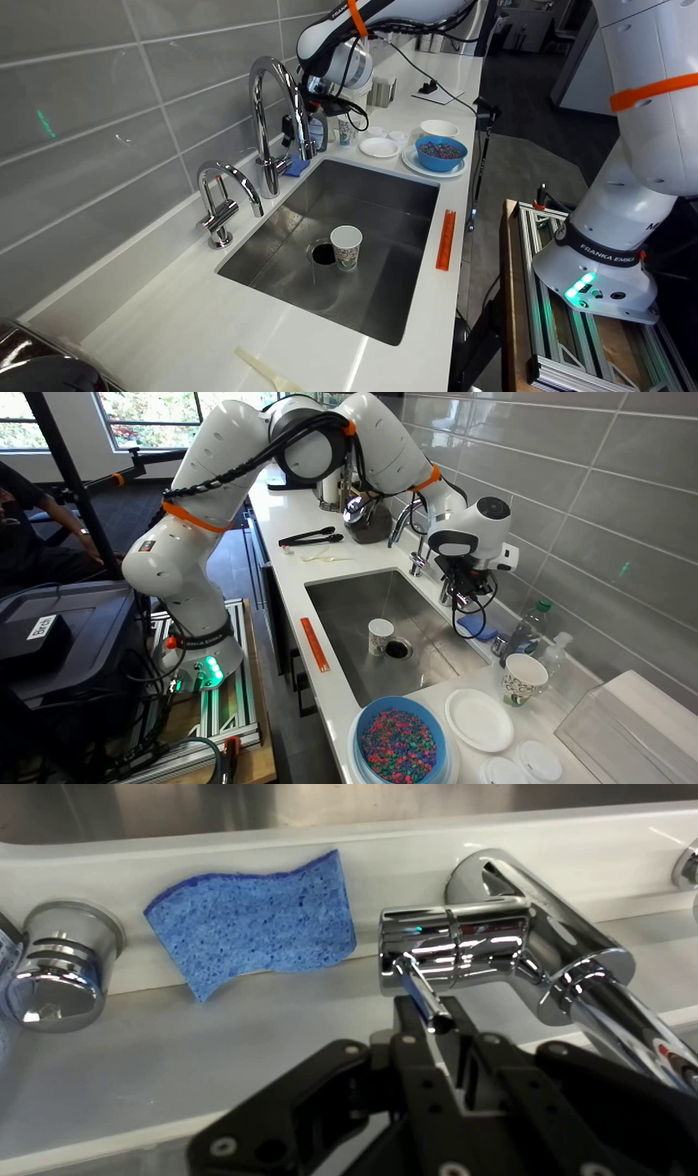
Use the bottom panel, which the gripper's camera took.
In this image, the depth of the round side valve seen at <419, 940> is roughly 19.8 cm.
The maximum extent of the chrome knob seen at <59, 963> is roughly 6.9 cm.
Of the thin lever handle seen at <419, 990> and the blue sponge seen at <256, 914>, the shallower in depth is the thin lever handle.
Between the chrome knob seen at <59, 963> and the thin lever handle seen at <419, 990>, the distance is 16.3 cm.
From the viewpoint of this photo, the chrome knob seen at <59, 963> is 18.2 cm away.
